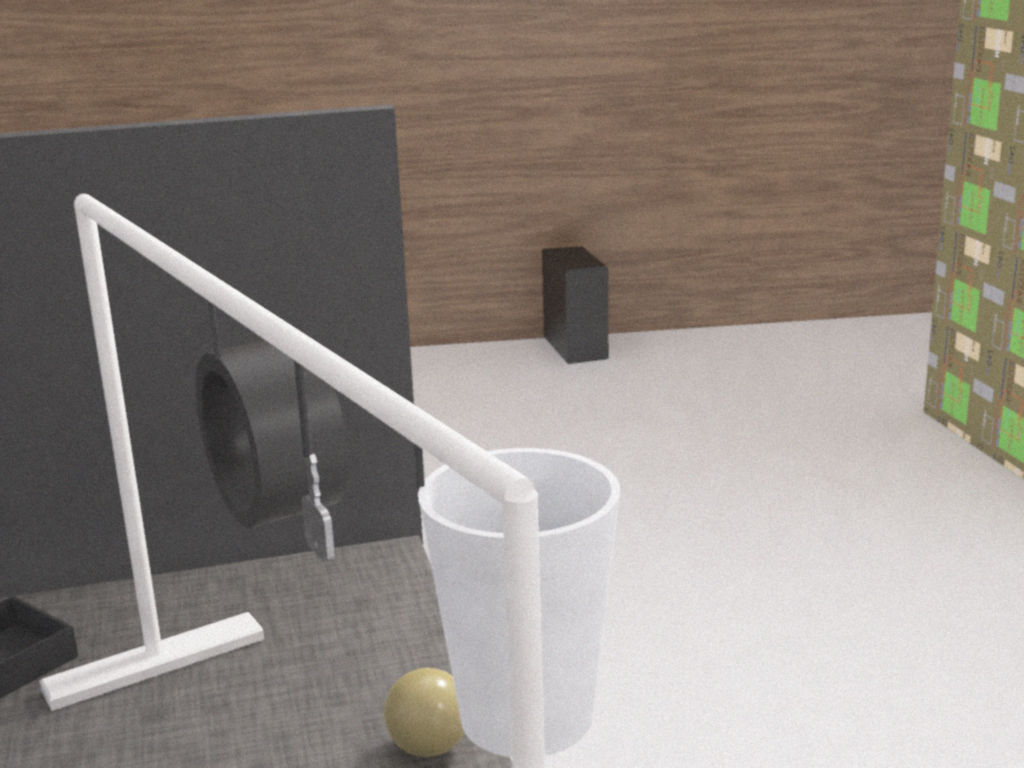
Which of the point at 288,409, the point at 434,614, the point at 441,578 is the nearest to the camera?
the point at 441,578

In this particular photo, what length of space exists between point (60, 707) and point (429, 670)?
0.909ft

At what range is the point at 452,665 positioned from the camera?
49.1 cm

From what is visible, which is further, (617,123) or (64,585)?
(617,123)

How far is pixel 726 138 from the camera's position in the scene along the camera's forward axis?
3.496 m

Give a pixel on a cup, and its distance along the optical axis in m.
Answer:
(562,590), 0.456 m

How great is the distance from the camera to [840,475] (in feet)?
9.055

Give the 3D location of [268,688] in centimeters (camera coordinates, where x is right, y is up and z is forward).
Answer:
(-17.6, -22.0, 93.1)

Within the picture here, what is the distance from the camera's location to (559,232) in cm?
354.2

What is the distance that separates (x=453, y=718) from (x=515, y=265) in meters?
2.787

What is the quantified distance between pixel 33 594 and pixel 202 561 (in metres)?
0.146

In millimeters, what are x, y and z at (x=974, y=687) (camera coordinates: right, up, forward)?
(730, -479, 2034)

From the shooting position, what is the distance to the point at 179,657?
3.129ft

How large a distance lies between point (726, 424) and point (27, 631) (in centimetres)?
221.3

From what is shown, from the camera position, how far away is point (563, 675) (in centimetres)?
47.5

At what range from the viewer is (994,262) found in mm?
2711

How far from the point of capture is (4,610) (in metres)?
1.008

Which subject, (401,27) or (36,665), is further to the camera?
(401,27)
